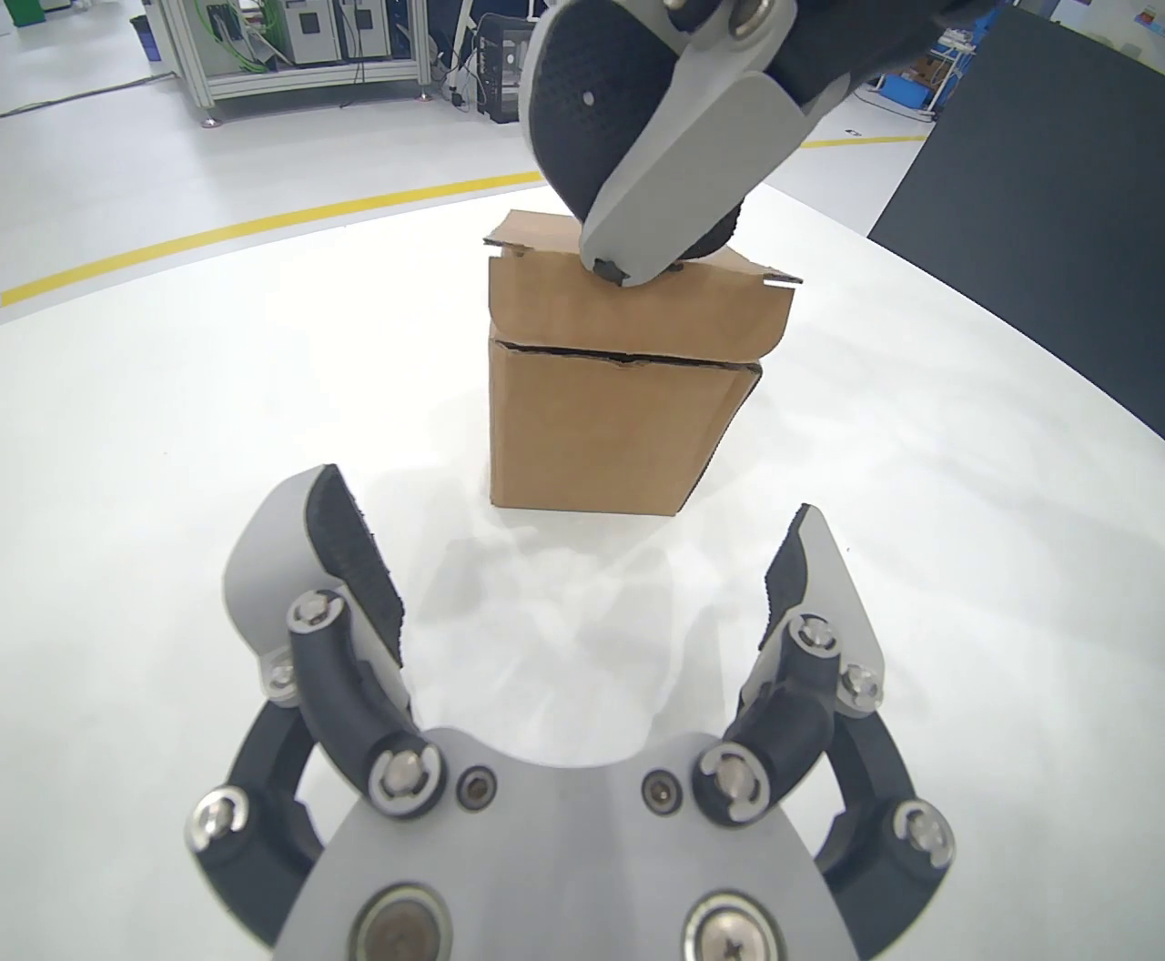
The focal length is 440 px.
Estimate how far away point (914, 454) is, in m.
0.232
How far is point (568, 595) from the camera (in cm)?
16.6
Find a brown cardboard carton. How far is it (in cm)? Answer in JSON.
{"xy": [616, 391], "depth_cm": 13.8}
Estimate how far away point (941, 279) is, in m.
0.764
